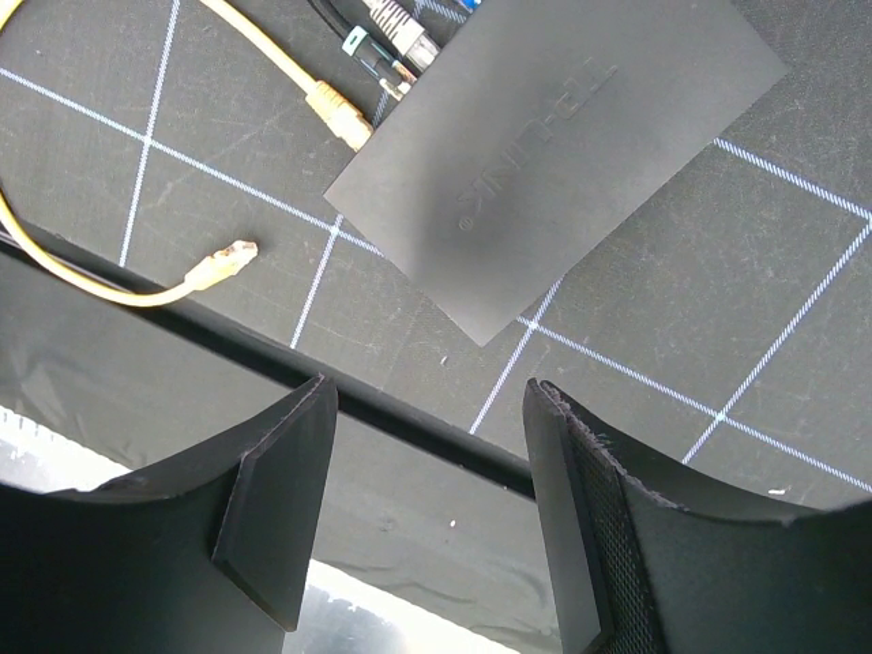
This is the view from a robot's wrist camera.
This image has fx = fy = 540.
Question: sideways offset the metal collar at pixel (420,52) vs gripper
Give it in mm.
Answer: left 5 mm

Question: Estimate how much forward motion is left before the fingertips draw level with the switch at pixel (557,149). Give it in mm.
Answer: 107 mm

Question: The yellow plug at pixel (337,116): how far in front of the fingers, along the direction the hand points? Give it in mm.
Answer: 134 mm

